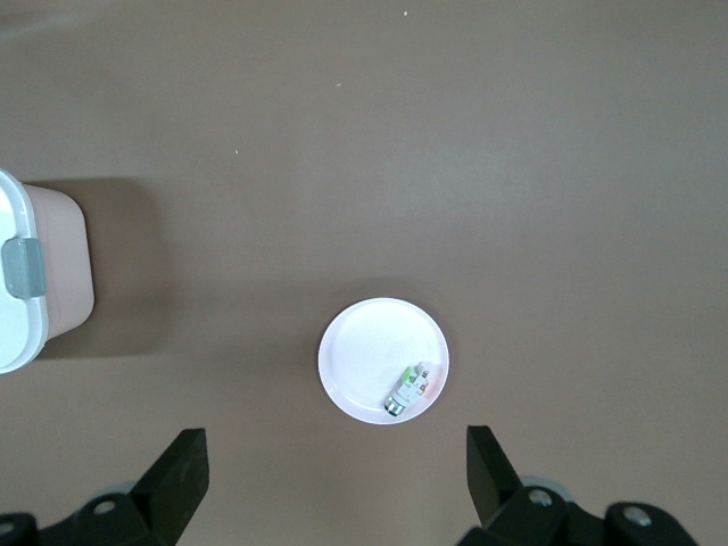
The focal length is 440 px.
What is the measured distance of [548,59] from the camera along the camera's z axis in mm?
580

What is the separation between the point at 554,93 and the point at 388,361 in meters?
0.429

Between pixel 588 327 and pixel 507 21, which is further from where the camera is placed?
pixel 588 327

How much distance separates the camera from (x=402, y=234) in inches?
24.13

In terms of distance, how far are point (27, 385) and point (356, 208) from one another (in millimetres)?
559

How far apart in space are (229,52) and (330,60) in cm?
13.7

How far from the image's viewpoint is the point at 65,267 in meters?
0.550

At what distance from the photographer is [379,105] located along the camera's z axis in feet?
1.944

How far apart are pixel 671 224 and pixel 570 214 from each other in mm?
141

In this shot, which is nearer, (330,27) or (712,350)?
(330,27)

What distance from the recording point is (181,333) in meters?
0.638

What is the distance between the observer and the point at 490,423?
2.107 ft

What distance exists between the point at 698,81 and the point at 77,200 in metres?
0.863

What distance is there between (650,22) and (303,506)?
834mm

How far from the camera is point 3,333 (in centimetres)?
48.3

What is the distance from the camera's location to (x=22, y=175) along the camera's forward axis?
2.016 feet

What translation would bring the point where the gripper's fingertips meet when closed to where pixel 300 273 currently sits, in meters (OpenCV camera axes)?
(-0.082, -0.061, 0.459)

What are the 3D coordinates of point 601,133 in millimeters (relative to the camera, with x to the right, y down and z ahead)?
(316, -191, 589)

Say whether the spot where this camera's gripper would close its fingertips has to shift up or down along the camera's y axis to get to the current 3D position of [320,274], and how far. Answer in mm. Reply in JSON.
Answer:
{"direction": "up", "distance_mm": 60}

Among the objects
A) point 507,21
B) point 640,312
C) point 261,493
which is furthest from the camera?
point 261,493

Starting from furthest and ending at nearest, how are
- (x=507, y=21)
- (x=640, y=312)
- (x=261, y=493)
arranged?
(x=261, y=493) > (x=640, y=312) > (x=507, y=21)

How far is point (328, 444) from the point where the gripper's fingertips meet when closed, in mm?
528

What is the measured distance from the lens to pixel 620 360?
0.626m

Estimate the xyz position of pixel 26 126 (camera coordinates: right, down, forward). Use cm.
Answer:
(-47.3, -20.6, 60.7)

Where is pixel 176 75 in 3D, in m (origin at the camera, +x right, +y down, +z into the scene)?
(-0.258, -0.271, 0.594)

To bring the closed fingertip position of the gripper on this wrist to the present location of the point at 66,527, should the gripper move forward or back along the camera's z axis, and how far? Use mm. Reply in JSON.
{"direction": "back", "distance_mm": 61}

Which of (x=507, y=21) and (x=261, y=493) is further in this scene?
(x=261, y=493)
